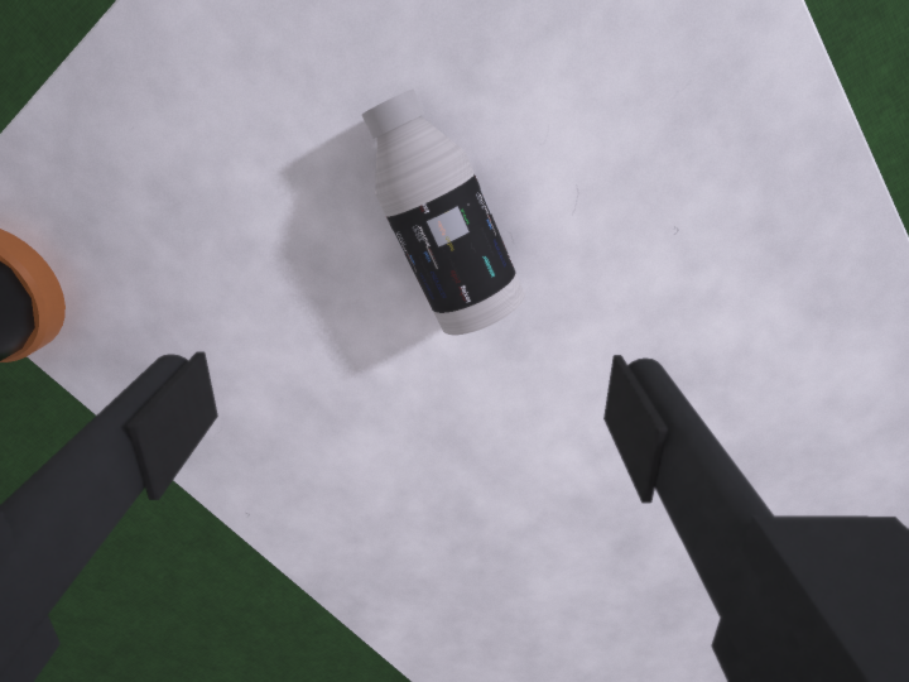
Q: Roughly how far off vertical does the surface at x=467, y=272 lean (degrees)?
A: roughly 80 degrees
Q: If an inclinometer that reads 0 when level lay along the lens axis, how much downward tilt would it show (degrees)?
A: roughly 65 degrees
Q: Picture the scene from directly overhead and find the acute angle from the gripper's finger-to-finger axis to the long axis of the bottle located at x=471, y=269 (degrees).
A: roughly 65 degrees
